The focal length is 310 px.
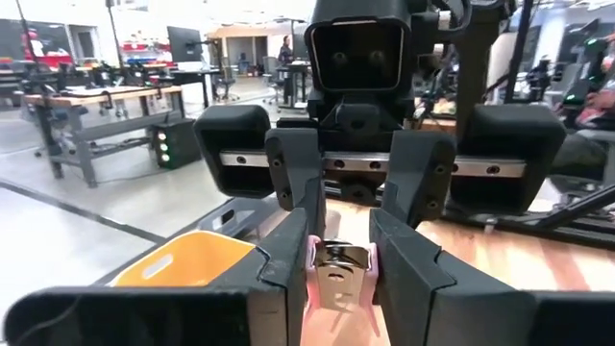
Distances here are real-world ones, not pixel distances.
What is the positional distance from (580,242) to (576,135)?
1196 millimetres

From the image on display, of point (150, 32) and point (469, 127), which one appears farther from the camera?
point (150, 32)

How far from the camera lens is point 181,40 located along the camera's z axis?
12.334 feet

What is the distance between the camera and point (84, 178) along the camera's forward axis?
3.165 metres

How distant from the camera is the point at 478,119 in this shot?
6.03 inches

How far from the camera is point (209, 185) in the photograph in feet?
9.854

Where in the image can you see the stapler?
(341, 272)

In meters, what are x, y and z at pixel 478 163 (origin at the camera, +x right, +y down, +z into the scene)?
(0.089, -0.006, 0.163)

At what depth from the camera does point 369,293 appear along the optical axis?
9.5 cm

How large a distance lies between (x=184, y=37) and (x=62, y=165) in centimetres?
199.8

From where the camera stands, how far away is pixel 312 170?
15.9 centimetres

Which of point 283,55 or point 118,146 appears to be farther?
point 283,55

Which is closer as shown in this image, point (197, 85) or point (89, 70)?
point (89, 70)

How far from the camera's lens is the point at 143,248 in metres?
2.042

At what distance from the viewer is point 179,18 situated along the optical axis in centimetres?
438.2

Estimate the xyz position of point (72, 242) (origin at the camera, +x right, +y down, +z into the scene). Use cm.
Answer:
(-162.7, 46.0, 211.2)

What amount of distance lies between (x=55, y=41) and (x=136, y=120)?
1.781 meters

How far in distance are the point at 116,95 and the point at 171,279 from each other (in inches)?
124.63
